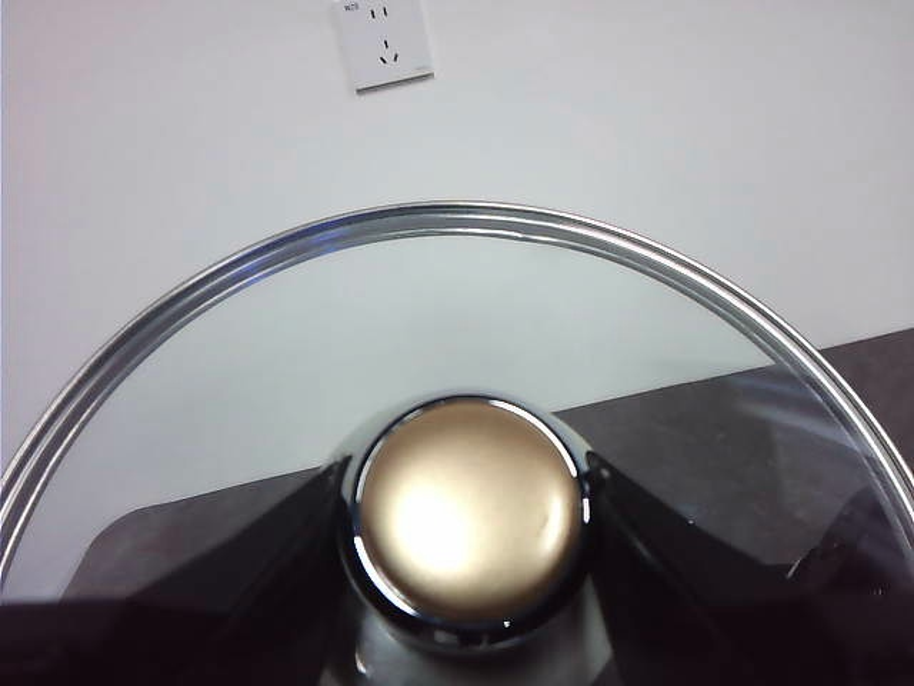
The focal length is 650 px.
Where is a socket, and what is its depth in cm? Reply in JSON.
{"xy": [382, 42], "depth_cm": 72.3}
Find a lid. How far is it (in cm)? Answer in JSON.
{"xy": [429, 230], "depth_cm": 27.7}
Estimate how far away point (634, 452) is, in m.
0.790
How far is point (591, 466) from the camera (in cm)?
12.2
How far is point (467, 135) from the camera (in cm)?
74.8
